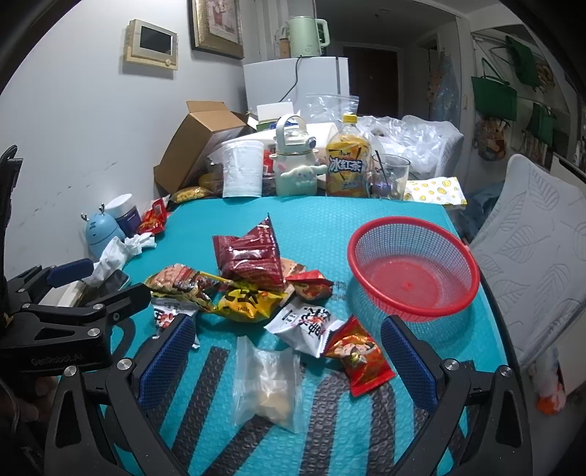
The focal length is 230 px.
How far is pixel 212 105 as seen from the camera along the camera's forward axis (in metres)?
0.537

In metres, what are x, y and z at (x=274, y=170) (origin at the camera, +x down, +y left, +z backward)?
(-0.175, 0.029, -0.471)

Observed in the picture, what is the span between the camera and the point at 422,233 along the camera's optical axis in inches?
11.85

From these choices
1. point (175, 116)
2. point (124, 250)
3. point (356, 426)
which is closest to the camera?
point (356, 426)

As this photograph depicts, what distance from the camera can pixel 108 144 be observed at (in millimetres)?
362

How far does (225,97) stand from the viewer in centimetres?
86.9

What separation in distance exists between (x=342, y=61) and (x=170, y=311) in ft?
3.777

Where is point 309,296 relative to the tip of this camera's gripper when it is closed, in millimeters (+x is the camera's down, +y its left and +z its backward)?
(14, -23, -116)

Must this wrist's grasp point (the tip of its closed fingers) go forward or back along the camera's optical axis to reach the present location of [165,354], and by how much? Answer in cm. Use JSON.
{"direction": "back", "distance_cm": 5.5}

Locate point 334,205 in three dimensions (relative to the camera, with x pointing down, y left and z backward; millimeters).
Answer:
(-87, -90, -429)

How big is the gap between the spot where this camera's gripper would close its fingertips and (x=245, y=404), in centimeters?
10.2

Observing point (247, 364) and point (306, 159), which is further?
point (306, 159)

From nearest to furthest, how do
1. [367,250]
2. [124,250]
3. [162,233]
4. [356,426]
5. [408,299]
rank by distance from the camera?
1. [356,426]
2. [408,299]
3. [367,250]
4. [124,250]
5. [162,233]

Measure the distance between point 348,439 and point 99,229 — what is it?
1.668ft

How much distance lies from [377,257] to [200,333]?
26.8cm

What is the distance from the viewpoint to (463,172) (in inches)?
57.49

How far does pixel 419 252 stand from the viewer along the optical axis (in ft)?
1.021

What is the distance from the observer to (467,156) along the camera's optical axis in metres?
1.356

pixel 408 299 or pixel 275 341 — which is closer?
pixel 275 341

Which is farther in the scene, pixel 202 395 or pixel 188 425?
pixel 202 395

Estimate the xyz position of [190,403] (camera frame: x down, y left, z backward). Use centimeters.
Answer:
(15.9, 10.1, -17.9)

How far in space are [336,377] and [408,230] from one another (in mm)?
237

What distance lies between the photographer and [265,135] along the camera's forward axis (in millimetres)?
505

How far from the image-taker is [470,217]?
127.7 centimetres

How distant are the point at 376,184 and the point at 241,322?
14.79 inches

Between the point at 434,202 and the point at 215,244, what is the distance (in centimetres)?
45.6

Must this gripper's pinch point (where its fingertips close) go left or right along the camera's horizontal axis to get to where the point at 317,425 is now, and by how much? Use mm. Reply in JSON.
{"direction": "right", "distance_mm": 26}
